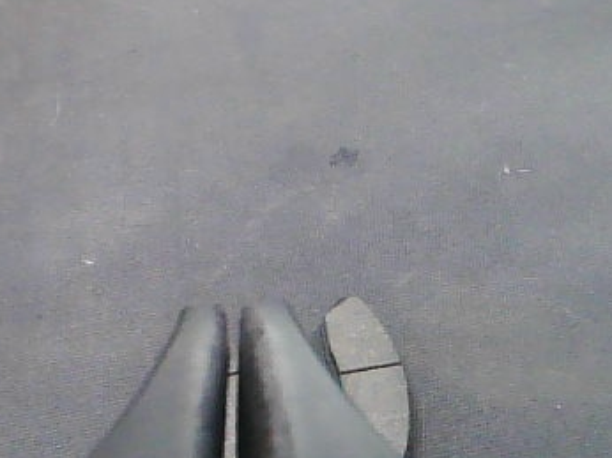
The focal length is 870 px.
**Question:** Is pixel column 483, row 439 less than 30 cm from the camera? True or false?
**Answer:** False.

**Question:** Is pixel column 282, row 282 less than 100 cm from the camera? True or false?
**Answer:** True.

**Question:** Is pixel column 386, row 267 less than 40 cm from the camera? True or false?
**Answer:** False.

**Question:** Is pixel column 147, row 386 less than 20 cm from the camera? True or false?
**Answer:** True.

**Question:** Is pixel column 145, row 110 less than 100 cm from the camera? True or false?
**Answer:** True.

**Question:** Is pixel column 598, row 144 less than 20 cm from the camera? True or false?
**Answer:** False.

